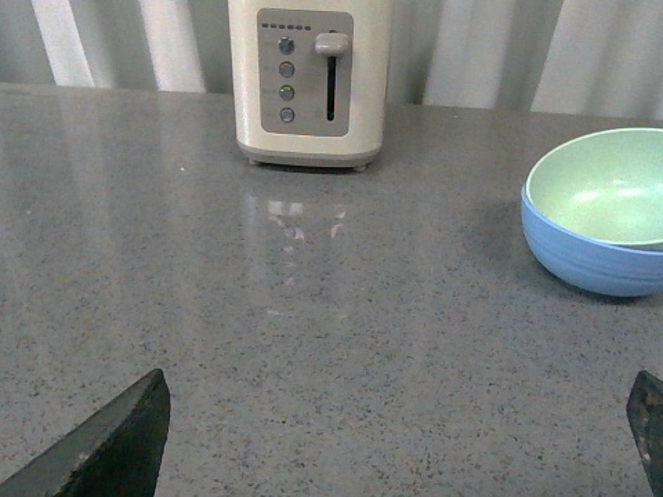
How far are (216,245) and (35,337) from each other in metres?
0.15

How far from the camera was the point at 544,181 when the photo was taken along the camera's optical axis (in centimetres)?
42.9

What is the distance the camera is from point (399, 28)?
29.98 inches

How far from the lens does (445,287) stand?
0.39 meters

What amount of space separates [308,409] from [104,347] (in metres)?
0.13

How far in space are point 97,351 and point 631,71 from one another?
2.514ft

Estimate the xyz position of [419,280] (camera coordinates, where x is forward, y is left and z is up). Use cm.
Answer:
(40.2, -6.4, -2.4)

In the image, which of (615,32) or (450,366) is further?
(615,32)

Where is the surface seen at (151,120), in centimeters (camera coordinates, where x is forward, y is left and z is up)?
(71.5, 23.0, 16.3)

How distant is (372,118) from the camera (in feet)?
1.76

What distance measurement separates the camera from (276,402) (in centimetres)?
29.5

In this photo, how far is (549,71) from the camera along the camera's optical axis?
2.506 feet

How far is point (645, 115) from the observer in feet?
2.60

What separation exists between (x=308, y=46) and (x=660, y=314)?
14.09 inches

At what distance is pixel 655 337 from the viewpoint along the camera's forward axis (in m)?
0.35

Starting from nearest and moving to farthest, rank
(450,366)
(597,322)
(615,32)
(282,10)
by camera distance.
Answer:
(450,366) → (597,322) → (282,10) → (615,32)

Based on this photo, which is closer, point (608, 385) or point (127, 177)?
point (608, 385)

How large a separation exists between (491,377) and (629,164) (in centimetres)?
23.1

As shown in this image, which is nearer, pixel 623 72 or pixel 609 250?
pixel 609 250

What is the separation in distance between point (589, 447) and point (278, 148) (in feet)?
1.28

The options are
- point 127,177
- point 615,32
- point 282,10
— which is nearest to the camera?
point 282,10

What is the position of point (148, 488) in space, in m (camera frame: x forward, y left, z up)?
(0.089, 0.030, -0.040)

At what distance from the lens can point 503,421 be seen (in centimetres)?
28.6
